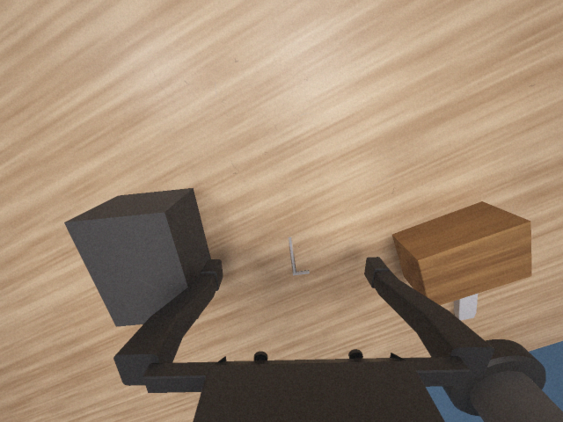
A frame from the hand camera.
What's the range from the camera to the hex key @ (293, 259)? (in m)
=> 0.185 m
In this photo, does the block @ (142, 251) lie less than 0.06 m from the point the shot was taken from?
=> nope
